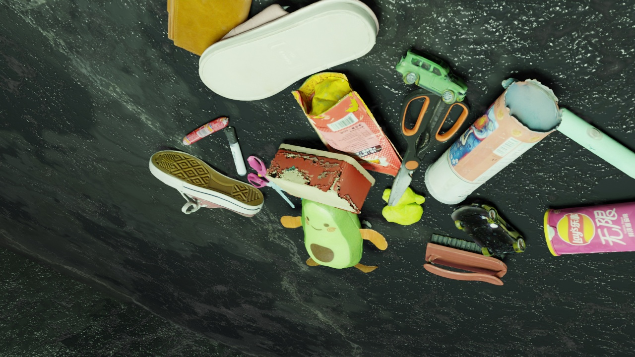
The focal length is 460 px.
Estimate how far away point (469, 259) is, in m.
0.817
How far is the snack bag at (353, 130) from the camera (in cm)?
67.7
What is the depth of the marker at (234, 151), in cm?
85.2
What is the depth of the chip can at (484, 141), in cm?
58.4
